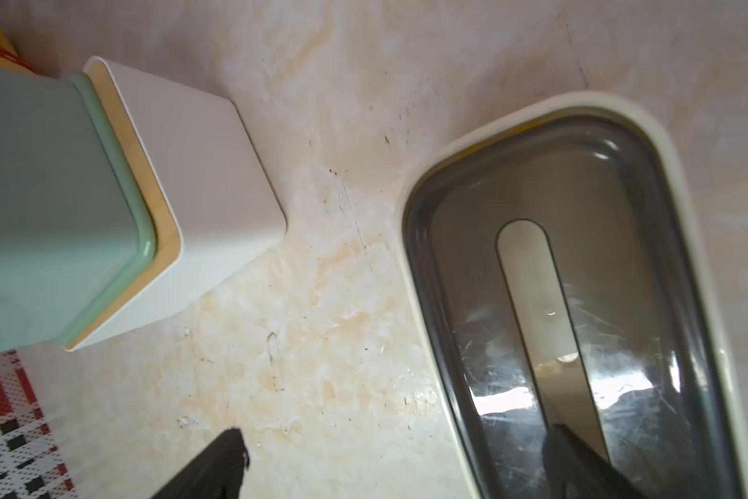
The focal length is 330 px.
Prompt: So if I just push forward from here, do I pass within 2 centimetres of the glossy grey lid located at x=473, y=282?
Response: no

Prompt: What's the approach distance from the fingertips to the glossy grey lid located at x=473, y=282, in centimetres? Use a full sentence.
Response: Moving straight along its axis, the tool tip reaches the level of the glossy grey lid located at x=473, y=282 after 8 centimetres.

